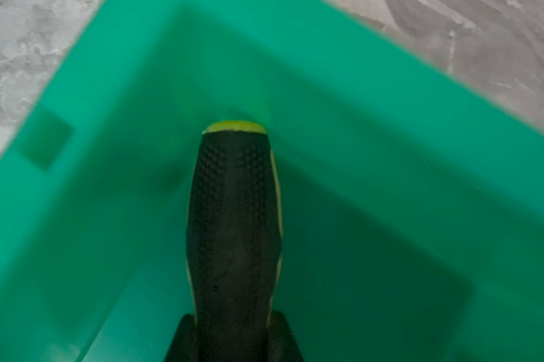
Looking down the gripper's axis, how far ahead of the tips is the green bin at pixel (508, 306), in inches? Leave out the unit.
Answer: 0.6
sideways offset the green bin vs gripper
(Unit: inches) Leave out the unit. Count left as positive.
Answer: -3.6
